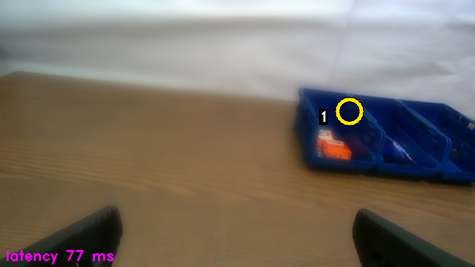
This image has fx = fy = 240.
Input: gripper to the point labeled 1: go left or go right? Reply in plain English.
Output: I'd say right.
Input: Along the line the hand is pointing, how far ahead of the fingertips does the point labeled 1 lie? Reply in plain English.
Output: 35.8 cm.
